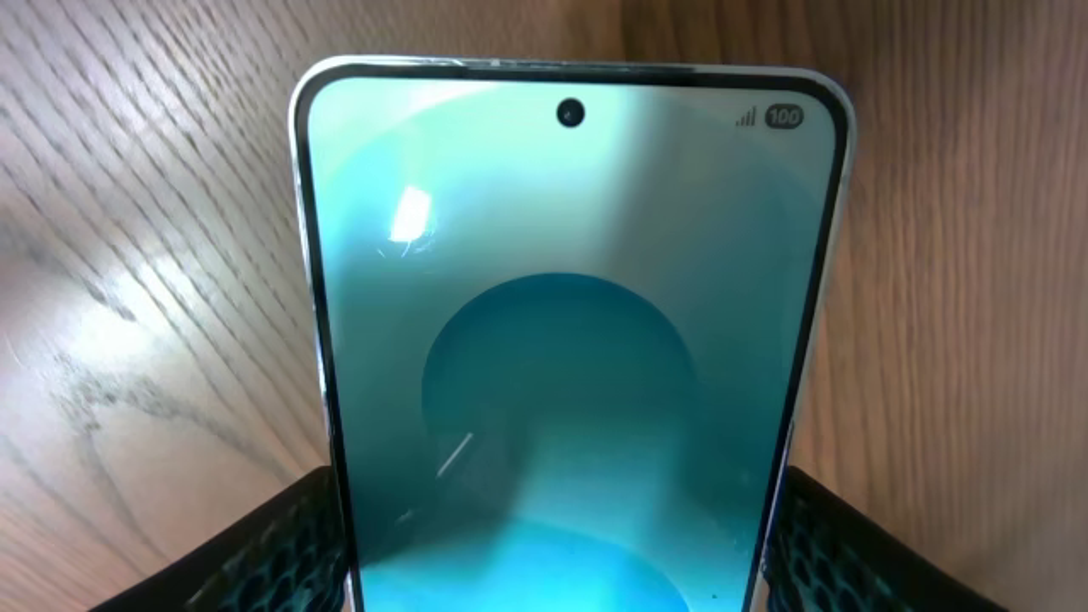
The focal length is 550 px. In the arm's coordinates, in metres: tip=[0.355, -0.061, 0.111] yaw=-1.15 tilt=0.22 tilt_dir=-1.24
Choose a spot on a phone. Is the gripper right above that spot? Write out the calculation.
Phone: at (568, 215)
Spot straight below the gripper: (543, 502)
Gap right in the image ≈ 0.004 m
Gap up in the image ≈ 0.051 m
Image right, in the arm's axes = (cos(yaw), sin(yaw)) = (cos(-1.15), sin(-1.15)) = (0.408, -0.913)
Image up, in the arm's axes = (-sin(yaw), cos(yaw)) = (0.913, 0.408)
Move = gap right × image right + gap up × image up = 0.004 × (0.408, -0.913) + 0.051 × (0.913, 0.408) = (0.048, 0.017) m
Goal = tip + move = (0.355, -0.061) + (0.048, 0.017) = (0.403, -0.044) m
Length of the move = √(0.048² + 0.017²) = 0.051 m
Lined up (within 0.02 m)? 0.051 ≥ 0.02, so no
